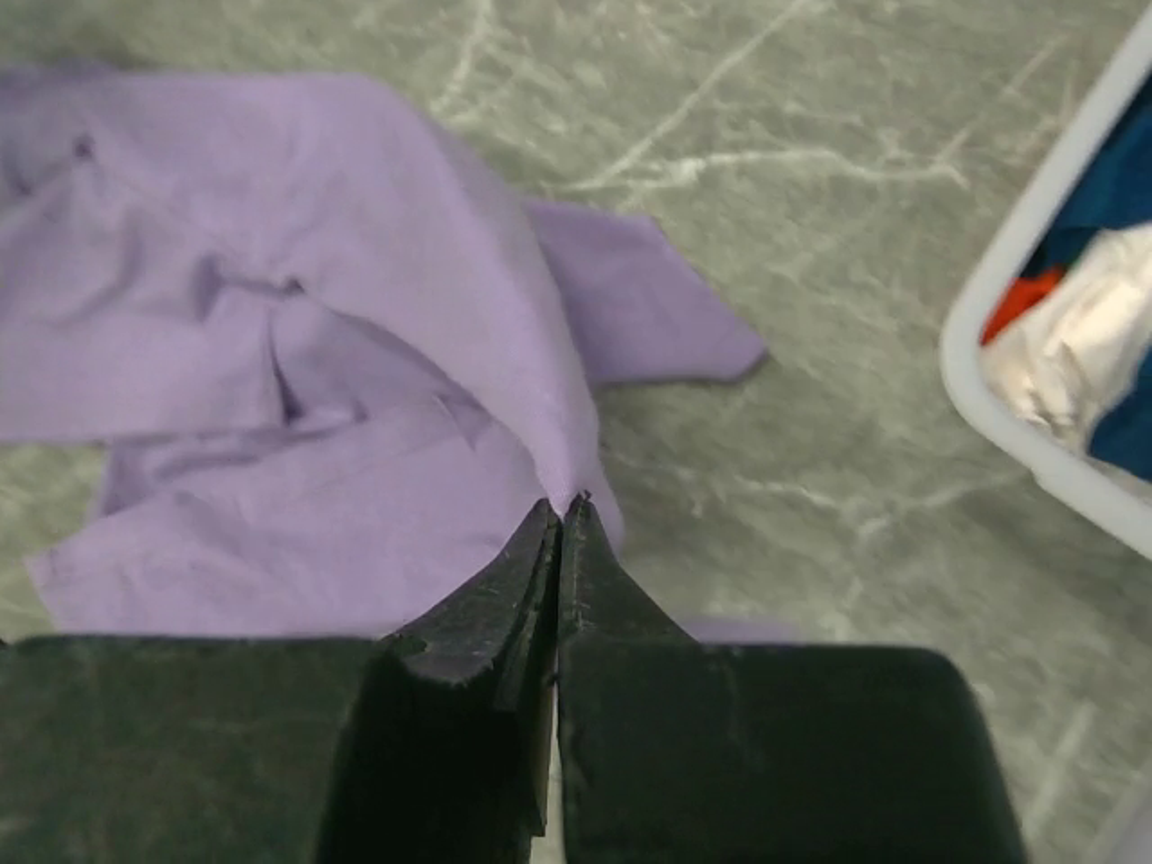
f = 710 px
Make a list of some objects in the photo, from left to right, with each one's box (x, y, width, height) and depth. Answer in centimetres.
white plastic basket: [941, 5, 211, 553], 26.5 cm
white cloth: [981, 223, 171, 229], 32.1 cm
red cloth: [981, 266, 85, 80], 31.8 cm
dark blue cloth: [1022, 77, 130, 198], 29.8 cm

